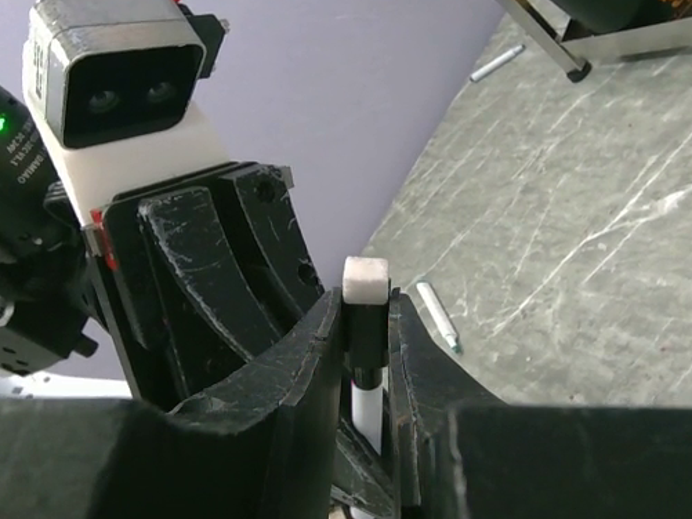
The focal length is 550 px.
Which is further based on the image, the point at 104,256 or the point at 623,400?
the point at 623,400

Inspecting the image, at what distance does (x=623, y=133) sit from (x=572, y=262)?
11.6 centimetres

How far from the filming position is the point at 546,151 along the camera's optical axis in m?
0.49

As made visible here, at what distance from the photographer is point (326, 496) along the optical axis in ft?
0.36

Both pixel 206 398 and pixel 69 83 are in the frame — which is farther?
pixel 69 83

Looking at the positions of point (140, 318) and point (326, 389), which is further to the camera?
point (140, 318)

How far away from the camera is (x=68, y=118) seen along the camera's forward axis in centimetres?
15.9

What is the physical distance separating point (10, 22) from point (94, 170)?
1.706 feet

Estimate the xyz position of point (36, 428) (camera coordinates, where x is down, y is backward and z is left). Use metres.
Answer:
(0.010, -0.035, 0.019)

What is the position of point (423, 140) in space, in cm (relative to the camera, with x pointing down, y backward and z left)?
(-16.4, -73.4, -10.6)

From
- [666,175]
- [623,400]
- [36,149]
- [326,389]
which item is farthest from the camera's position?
[666,175]

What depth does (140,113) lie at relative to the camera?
0.578 feet

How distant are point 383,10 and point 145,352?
0.61 metres

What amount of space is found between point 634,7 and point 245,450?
0.45 metres

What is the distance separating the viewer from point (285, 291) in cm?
18.5

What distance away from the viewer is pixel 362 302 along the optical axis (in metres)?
0.14

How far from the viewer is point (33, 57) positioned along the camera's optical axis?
6.21 inches

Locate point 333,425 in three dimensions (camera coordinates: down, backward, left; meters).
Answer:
(0.036, -0.119, 0.003)

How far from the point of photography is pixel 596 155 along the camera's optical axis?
0.43 m

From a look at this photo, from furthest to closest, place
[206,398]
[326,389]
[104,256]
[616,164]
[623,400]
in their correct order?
[616,164], [623,400], [104,256], [326,389], [206,398]

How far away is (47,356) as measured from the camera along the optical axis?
0.28 meters

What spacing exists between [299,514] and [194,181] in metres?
0.13

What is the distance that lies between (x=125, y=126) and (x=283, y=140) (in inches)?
20.38
